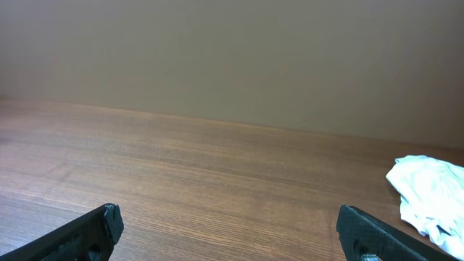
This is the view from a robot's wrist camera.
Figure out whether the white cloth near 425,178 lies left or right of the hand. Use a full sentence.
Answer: Compared with the jaws, the white cloth near 425,178 is off to the right.
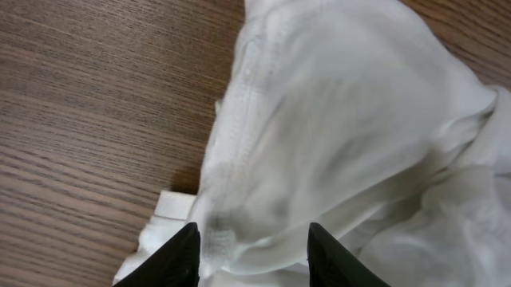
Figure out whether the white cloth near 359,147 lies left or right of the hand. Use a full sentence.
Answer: Compared with the jaws, the white cloth near 359,147 is off to the right.
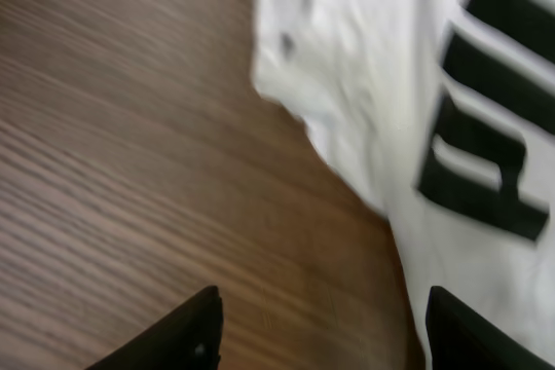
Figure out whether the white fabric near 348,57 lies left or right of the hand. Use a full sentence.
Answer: Compared with the jaws, the white fabric near 348,57 is off to the right.
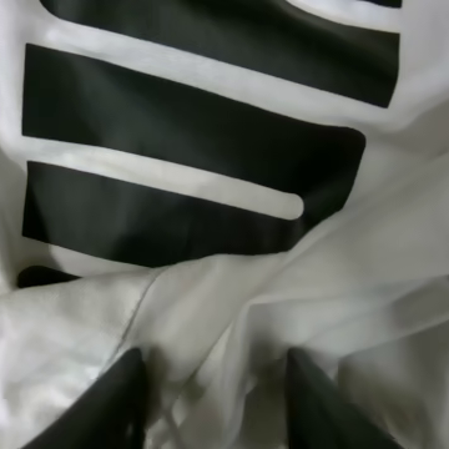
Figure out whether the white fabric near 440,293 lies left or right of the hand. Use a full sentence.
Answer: Compared with the jaws, the white fabric near 440,293 is off to the right.
